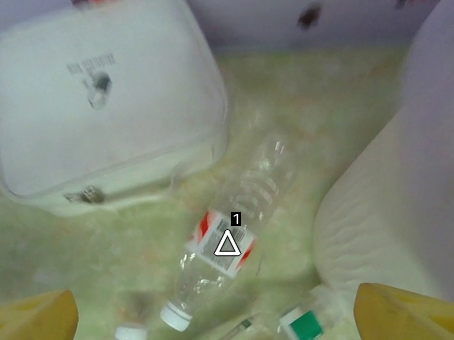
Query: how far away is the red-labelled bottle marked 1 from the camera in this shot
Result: 301mm
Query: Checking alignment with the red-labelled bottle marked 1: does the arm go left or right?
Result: right
